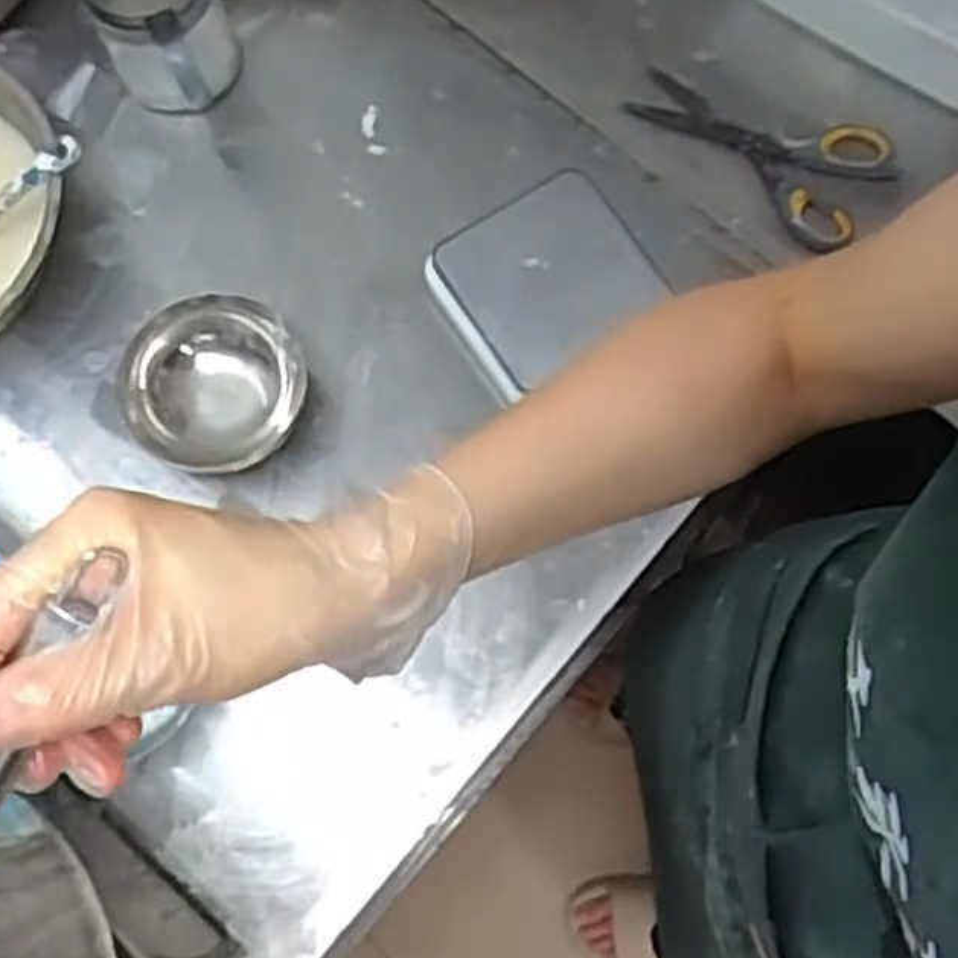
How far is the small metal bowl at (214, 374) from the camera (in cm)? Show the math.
Endpoints: (118, 385), (309, 385)
Real span ≈ 12.1 cm
Span in the image = 309 - 118 = 191 px
Focal length ≈ 1170 px
Distance from the camera = focal length · real span / span in the image = 1170 · 12.1 / 191 = 74.1 cm
